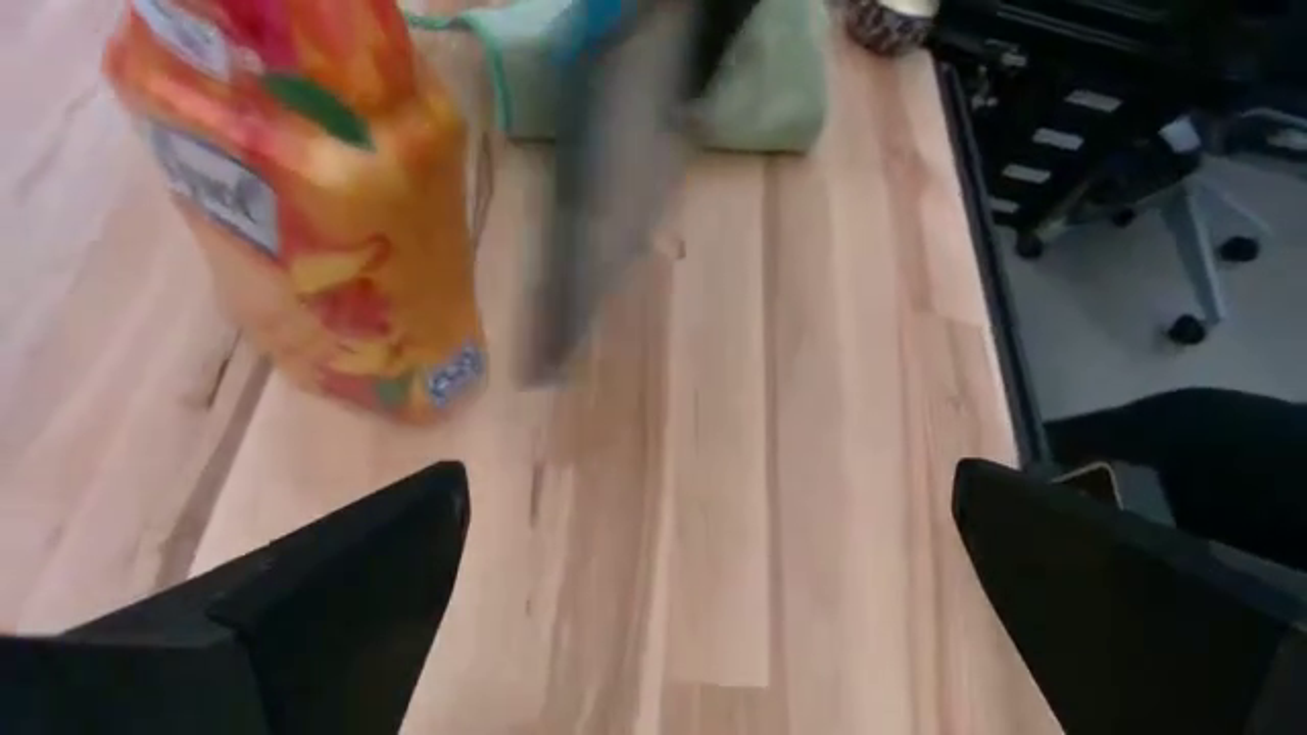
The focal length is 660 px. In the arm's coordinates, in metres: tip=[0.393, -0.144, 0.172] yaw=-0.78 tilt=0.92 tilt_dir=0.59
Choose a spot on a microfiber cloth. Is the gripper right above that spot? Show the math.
Microfiber cloth: at (764, 105)
Spot straight below the gripper: (569, 655)
Offset right in the picture ≈ 0.091 m
Offset up in the picture ≈ 0.310 m
Picture right, in the arm's axes = (cos(yaw), sin(yaw)) = (cos(-0.78), sin(-0.78)) = (0.711, -0.703)
Picture up, in the arm's axes = (-sin(yaw), cos(yaw)) = (0.703, 0.711)
Move = offset right × picture right + offset up × picture up = 0.091 × (0.711, -0.703) + 0.310 × (0.703, 0.711) = (0.283, 0.156) m
New position = tip + move = (0.393, -0.144) + (0.283, 0.156) = (0.676, 0.012) m
Distance to move = √(0.283² + 0.156²) = 0.323 m
Lined up (within 0.02 m)? 0.323 ≥ 0.02, so no
